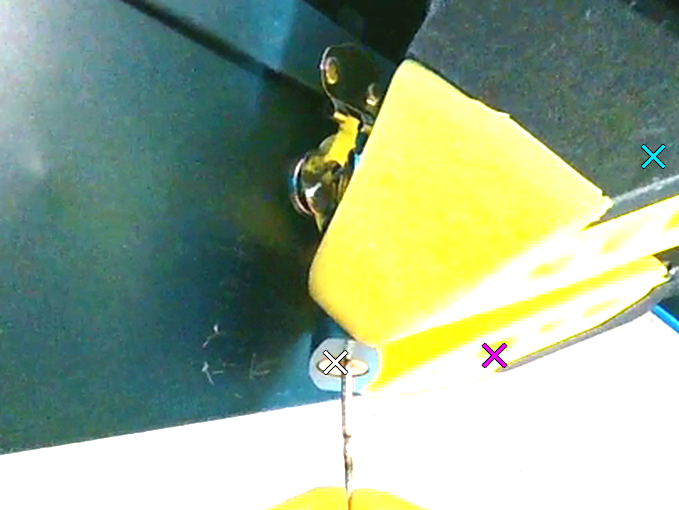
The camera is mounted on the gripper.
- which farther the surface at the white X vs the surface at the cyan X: The surface at the white X.
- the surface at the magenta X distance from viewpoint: 12 cm.
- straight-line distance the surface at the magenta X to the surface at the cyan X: 5 cm.
